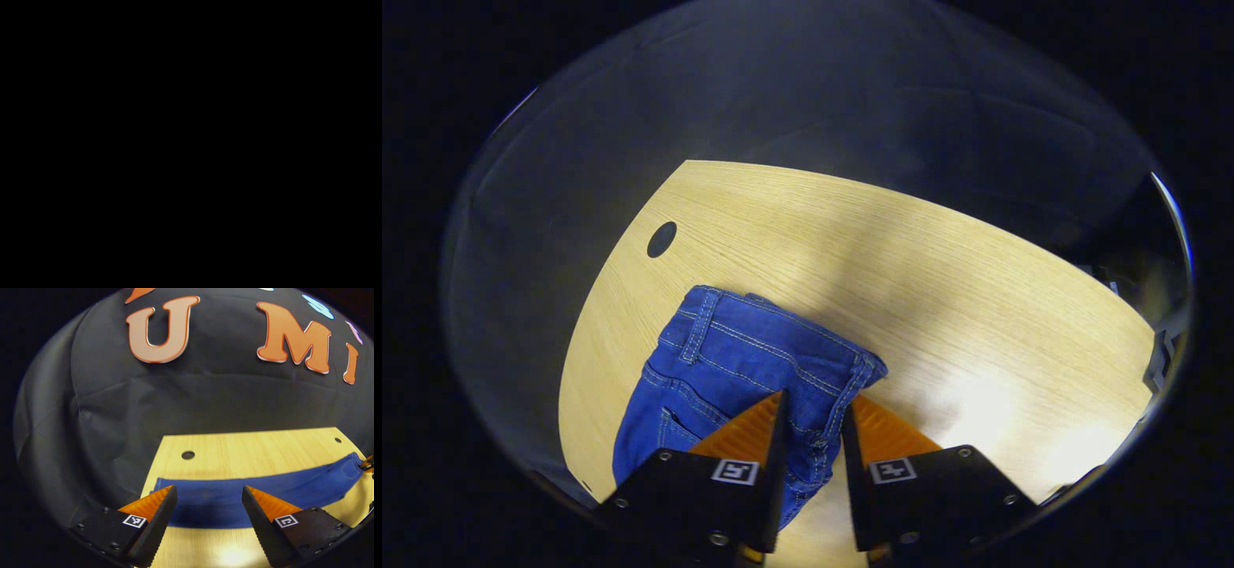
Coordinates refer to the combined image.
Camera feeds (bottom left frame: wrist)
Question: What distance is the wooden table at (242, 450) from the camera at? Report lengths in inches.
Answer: Its depth is about 21 inches.

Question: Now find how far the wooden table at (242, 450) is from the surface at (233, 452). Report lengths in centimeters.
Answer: It's about 5 centimeters.

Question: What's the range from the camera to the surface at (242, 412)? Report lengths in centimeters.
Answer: The surface at (242, 412) sits about 52 centimeters away.

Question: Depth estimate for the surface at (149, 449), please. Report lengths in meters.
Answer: Maybe 0.67 meters.

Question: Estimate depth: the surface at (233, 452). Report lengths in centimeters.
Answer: It's about 52 centimeters away.

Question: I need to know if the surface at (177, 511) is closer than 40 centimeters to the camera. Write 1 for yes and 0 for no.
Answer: 1

